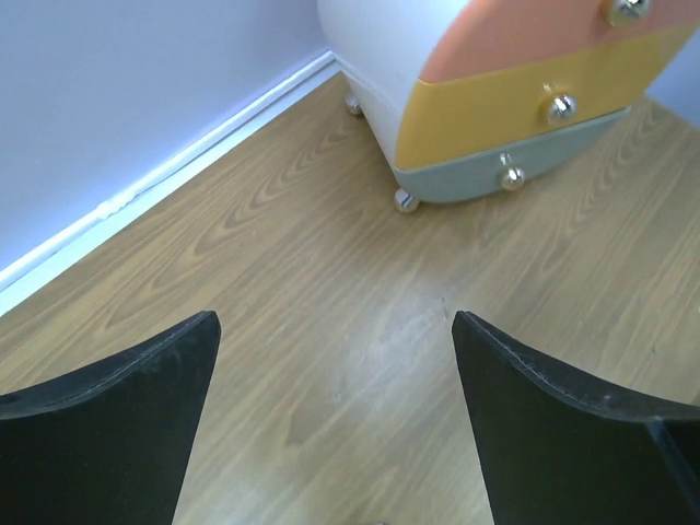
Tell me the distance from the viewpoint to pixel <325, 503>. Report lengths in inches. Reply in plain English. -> The distance between the lens and pixel <325, 503> is 12.2 inches.
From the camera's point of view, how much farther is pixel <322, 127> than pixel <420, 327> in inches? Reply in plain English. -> The additional distance from the camera to pixel <322, 127>, beyond pixel <420, 327>, is 3.0 inches.
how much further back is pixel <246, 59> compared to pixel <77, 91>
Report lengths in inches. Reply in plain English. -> The range offset of pixel <246, 59> beyond pixel <77, 91> is 4.2 inches.
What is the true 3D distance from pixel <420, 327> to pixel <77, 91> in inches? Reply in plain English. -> The distance of pixel <420, 327> from pixel <77, 91> is about 12.5 inches.
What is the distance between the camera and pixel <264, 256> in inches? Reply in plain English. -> As far as I can tell, pixel <264, 256> is 15.0 inches from the camera.
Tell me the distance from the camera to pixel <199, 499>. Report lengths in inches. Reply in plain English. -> The camera is separated from pixel <199, 499> by 12.0 inches.
